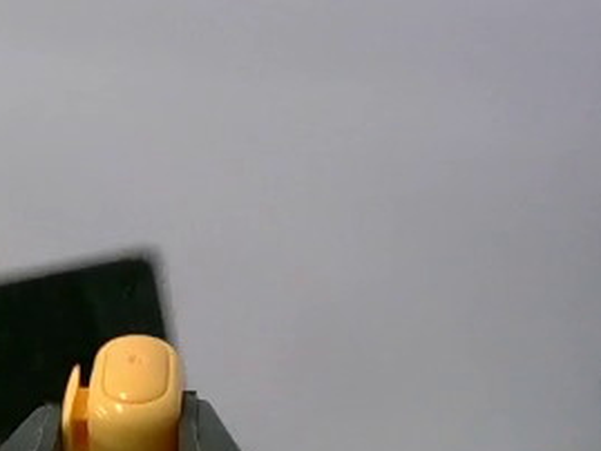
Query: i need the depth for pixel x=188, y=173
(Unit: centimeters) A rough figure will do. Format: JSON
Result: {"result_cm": 63}
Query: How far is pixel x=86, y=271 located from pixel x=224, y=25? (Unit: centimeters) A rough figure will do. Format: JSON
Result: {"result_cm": 36}
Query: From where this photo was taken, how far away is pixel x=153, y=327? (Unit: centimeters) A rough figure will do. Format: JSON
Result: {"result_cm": 25}
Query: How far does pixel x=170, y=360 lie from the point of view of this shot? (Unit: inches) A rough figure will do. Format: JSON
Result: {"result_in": 5}
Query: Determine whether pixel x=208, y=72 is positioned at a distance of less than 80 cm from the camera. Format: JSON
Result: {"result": true}
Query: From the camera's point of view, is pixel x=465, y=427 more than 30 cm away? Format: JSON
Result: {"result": true}
